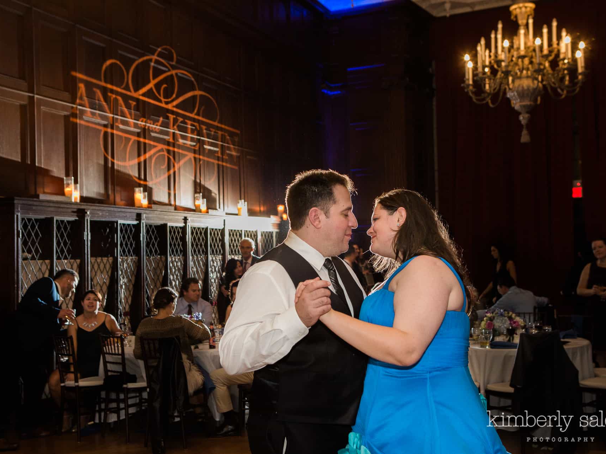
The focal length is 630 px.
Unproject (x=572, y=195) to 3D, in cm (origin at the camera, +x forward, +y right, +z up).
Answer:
(982, 419, 49)

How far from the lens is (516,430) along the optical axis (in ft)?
17.0

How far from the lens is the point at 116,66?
6.73 meters

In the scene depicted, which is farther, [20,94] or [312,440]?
[20,94]

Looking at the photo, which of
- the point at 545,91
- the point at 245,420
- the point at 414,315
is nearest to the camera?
the point at 414,315

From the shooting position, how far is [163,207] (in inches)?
280

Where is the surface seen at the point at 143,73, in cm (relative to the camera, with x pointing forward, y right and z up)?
(713, -180, 174)

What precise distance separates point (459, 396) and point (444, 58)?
32.2 feet

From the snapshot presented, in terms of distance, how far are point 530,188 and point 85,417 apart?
7493 mm

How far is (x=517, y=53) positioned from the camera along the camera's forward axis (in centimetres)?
695

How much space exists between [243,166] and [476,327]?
435 cm

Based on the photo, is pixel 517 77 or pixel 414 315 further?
pixel 517 77

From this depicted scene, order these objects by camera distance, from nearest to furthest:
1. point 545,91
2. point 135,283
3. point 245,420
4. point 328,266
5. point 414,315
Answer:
1. point 414,315
2. point 328,266
3. point 245,420
4. point 135,283
5. point 545,91

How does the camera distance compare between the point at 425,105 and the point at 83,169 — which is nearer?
the point at 83,169

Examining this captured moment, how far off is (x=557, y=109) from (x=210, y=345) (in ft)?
23.2

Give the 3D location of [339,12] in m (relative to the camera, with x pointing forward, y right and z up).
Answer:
(10.90, 0.63, 3.70)

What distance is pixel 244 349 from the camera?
1.73 meters

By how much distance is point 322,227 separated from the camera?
1965 millimetres

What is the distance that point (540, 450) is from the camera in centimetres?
477

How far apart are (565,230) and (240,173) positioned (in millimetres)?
5143

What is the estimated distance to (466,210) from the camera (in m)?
10.6

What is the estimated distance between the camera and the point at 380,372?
6.14 ft
